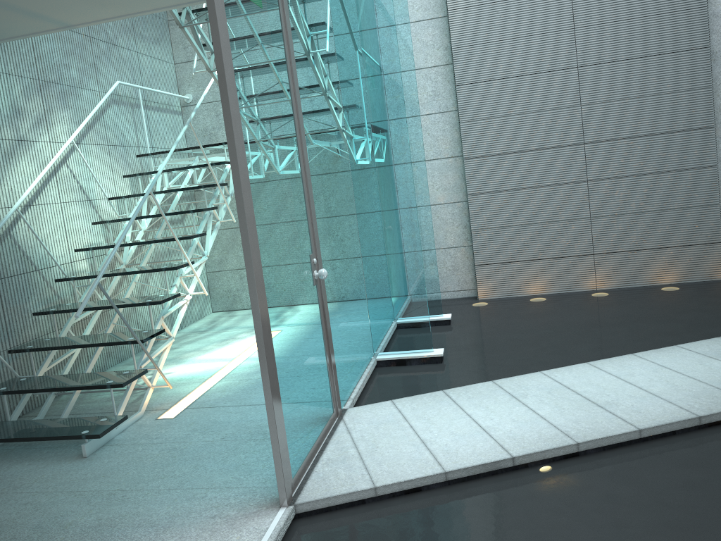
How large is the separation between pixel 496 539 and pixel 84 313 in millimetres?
3025

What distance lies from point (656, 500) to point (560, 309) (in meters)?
2.81

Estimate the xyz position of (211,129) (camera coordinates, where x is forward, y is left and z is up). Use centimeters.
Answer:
(595, 142, 114)

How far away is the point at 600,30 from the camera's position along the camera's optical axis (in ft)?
16.5

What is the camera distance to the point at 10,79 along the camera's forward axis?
383cm

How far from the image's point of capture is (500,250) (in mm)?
5417

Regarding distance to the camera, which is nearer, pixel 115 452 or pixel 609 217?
pixel 115 452

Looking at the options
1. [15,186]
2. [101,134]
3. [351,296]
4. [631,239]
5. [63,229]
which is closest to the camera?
[351,296]

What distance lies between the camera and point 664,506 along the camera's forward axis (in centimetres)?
202

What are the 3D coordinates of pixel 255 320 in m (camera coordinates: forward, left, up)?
(2.14, 0.36, -0.24)

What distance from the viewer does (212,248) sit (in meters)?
6.11

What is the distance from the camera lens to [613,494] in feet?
7.01

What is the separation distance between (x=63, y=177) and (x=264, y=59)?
7.85 ft

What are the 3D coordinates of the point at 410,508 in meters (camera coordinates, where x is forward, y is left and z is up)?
(2.21, -0.18, -0.92)

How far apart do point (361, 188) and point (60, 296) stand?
209 cm

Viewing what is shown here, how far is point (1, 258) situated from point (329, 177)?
199cm

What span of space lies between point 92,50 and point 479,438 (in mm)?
3986

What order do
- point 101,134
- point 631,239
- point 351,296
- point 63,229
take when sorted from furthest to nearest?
point 631,239
point 101,134
point 63,229
point 351,296

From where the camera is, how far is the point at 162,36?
5774 millimetres

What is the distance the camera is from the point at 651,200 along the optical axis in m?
5.12

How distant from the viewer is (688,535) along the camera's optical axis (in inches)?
73.3

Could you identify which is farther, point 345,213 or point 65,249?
point 65,249

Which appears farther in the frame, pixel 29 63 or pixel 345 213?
pixel 29 63
